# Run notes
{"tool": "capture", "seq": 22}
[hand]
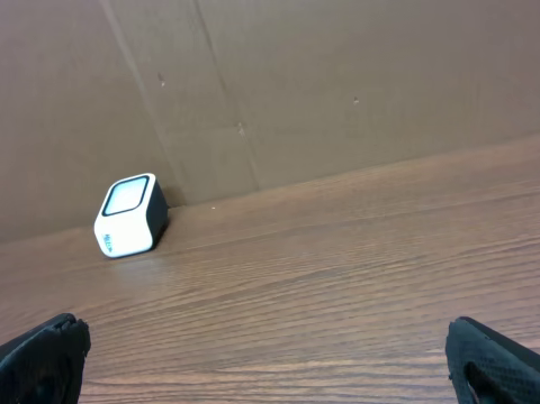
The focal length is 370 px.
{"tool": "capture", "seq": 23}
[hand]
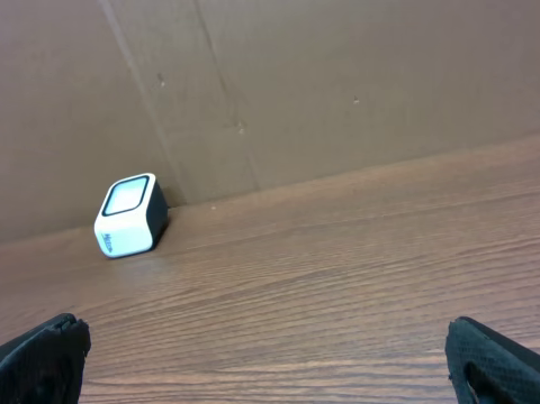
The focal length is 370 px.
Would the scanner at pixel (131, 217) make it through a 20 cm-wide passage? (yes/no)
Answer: yes
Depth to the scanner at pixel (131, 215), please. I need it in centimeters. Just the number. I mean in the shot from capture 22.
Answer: 55.1
